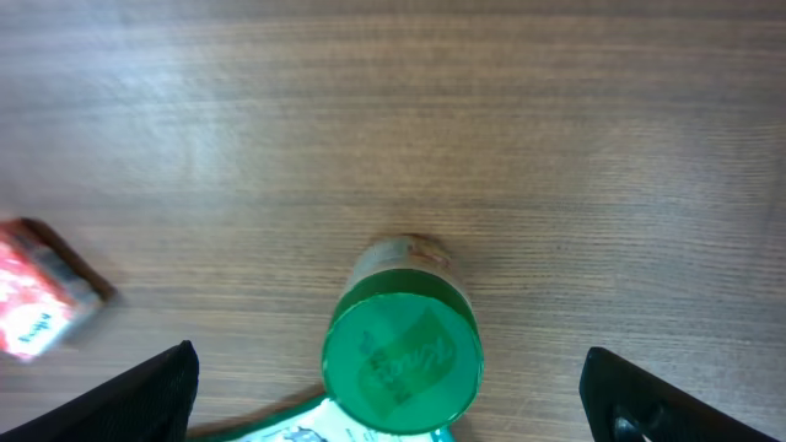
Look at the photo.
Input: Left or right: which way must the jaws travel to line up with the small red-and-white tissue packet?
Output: Left
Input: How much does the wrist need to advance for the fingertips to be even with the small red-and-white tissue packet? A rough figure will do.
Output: 0.12 m
